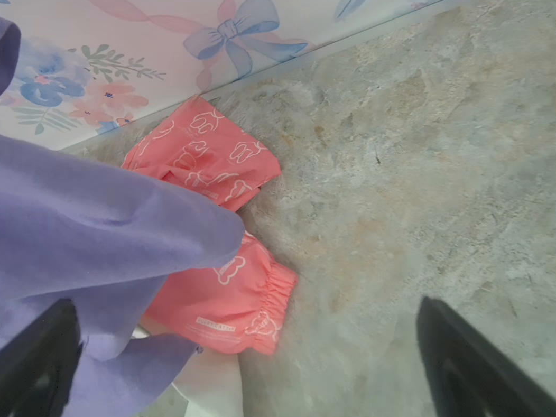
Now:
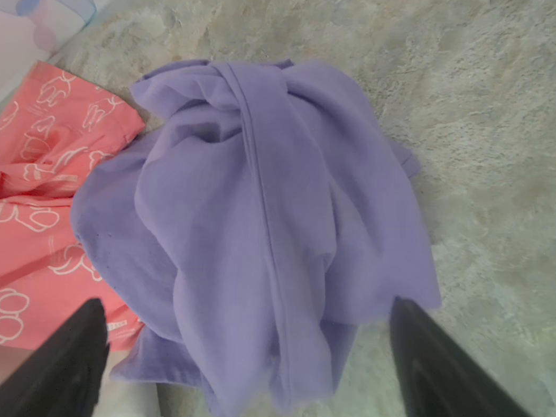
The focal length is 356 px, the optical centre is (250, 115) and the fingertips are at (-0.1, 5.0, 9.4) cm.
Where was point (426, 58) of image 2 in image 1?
[554, 196]
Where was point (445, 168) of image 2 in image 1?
out of view
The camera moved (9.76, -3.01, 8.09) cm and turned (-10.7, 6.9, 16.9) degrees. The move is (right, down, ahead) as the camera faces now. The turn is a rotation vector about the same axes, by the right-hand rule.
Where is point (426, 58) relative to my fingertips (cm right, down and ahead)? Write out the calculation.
Match in image 1: (554, 196)
Lens distortion: small
Without the rotation = (554, 196) rotated by (10.7, -6.9, -16.9) degrees = (486, 48)
Shift in x = 486 - 426 = 60 px
Pixels from centre = 486 - 250 = 236 px
Depth = (focal length · move right - pixels from centre · move ahead) / shift = (356 · 9.76 - 236 · 8.09) / 60 = (3474.56 - 1909.24) / 60 = 1565.32 / 60 = 26.1 cm
Right of the camera ≈ 12.9 cm
Down from the camera ≈ -3.9 cm
From the fingertips = (right, down, depth) - fingertips = (12.9, -3.9, 26.1) - (-0.1, 5.0, 9.4) = (13.0, -8.9, 16.7) cm
Between the fingers? no
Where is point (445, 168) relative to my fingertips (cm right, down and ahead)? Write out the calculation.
Match in image 1: out of view, so can't triangulate
Estimated depth ≈ 24.1 cm
Right of the camera ≈ 13.3 cm
Down from the camera ≈ 3.4 cm
From the fingertips = (right, down, depth) - fingertips = (13.3, 3.4, 24.1) - (-0.1, 5.0, 9.4) = (13.4, -1.6, 14.7) cm
Between the fingers? no
